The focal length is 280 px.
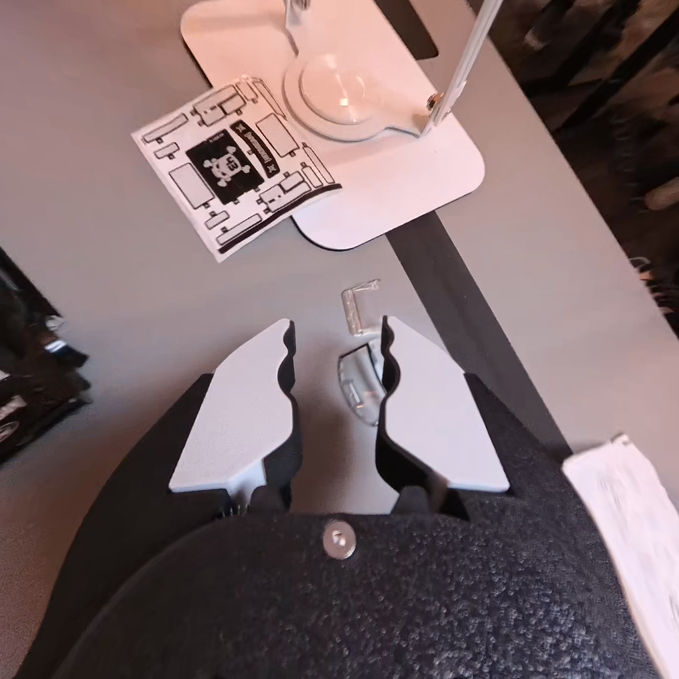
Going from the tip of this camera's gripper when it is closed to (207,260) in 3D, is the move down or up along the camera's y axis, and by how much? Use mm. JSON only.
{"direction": "up", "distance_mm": 42}

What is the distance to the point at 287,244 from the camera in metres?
0.193

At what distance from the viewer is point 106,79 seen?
0.195 meters

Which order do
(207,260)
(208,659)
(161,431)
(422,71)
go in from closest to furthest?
(208,659) < (161,431) < (207,260) < (422,71)

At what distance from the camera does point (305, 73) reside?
8.34 inches

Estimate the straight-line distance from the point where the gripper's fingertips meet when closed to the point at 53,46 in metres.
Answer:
0.275

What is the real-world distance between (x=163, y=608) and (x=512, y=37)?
7.373 ft

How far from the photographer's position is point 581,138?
1343mm

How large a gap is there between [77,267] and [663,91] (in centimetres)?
268.2

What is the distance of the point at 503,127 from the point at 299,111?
182 millimetres

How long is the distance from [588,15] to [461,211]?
251.6cm

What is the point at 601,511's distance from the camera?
145mm

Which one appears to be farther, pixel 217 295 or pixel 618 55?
pixel 618 55

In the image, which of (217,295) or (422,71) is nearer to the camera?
(217,295)

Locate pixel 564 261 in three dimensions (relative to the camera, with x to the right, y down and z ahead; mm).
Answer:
(184, -64, 233)

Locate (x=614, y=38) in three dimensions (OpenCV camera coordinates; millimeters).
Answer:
(1370, -1502, 1419)

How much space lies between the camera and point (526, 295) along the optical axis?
0.219m

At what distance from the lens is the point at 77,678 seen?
0.036m

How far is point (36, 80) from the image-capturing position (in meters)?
0.185

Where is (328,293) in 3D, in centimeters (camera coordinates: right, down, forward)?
(-0.8, -3.1, 19.0)

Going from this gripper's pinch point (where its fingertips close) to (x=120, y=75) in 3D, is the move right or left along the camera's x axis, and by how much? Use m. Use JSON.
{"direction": "left", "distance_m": 0.152}

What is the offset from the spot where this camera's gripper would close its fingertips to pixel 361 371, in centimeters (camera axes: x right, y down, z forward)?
(1.4, 2.9, 3.8)

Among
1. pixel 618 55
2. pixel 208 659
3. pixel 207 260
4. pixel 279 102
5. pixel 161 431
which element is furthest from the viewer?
pixel 618 55

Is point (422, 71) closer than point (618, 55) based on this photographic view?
Yes

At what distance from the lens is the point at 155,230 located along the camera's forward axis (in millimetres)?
179

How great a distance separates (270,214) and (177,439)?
158mm

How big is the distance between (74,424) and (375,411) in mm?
164
